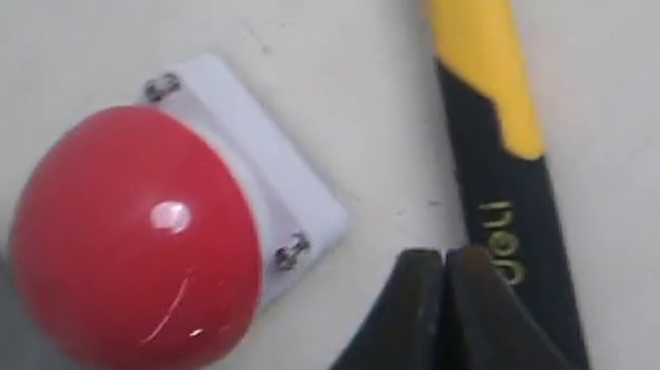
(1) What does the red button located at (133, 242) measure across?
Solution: approx. 74 mm
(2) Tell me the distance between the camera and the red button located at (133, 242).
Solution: approx. 233 mm
